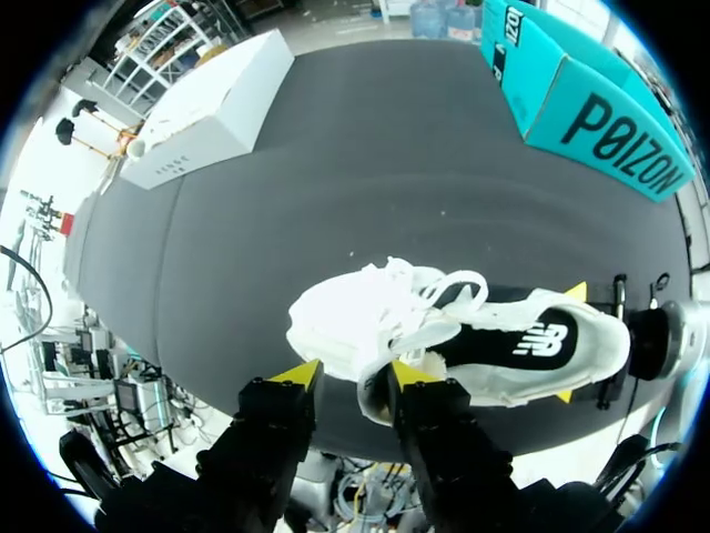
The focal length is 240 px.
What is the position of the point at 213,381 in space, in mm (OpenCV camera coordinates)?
(-203, 156, 264)

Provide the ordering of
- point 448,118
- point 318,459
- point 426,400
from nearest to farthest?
point 426,400 → point 448,118 → point 318,459

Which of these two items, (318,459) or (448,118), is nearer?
(448,118)

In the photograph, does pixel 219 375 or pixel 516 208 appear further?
pixel 219 375

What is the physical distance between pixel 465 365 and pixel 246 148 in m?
0.387

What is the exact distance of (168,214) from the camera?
0.338 m

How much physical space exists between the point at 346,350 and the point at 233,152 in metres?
0.336

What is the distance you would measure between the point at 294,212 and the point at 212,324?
19.0cm

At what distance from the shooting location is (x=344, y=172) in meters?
0.262

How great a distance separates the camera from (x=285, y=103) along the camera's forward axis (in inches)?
12.22

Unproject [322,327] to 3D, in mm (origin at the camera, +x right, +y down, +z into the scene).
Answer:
(-25, 42, 175)

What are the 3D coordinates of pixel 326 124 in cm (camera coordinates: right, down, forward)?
(-4.0, -20.7, 28.1)

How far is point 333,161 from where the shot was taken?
268 millimetres

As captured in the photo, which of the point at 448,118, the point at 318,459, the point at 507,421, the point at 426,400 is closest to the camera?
the point at 426,400

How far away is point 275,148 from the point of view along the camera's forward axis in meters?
0.295

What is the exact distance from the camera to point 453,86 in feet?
0.826

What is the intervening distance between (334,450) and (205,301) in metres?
0.260

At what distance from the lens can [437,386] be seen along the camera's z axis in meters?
0.083

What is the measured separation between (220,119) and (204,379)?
0.366m

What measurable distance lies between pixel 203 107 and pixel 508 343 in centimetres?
45.6

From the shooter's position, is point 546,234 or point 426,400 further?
point 546,234

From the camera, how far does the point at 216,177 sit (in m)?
0.315

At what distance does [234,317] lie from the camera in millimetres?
268
